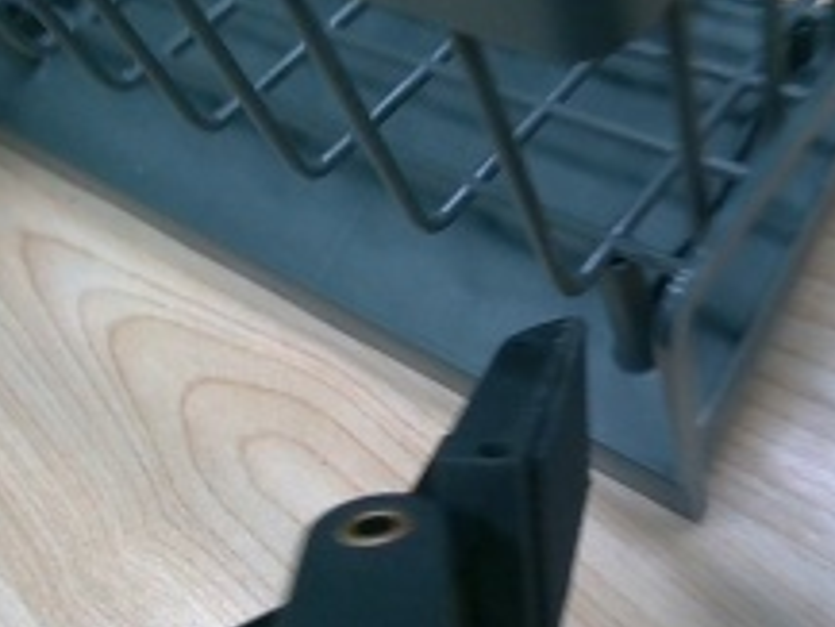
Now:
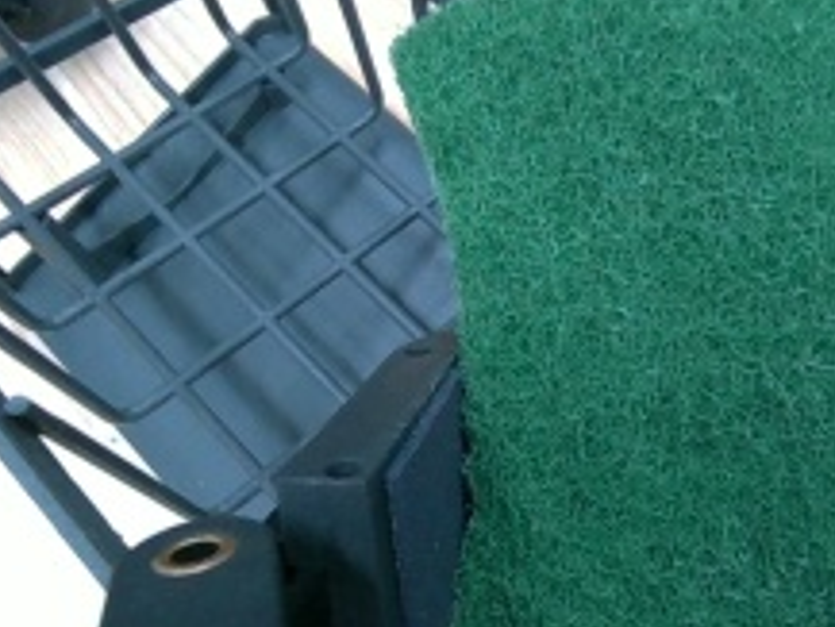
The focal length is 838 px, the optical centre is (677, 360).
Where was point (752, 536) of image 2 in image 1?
out of view
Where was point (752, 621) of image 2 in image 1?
out of view
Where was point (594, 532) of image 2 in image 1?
out of view
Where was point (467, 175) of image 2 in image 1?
out of view
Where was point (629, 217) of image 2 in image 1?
out of view
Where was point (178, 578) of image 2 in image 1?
on the gripper
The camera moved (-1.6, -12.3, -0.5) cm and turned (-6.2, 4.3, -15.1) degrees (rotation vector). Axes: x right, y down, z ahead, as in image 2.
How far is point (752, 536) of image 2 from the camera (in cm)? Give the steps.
Same point in image 1: out of view, so can't triangulate
Depth by eye ≈ 8.0 cm
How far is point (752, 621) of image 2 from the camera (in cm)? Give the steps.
Same point in image 1: out of view, so can't triangulate
Depth by eye ≈ 8.0 cm
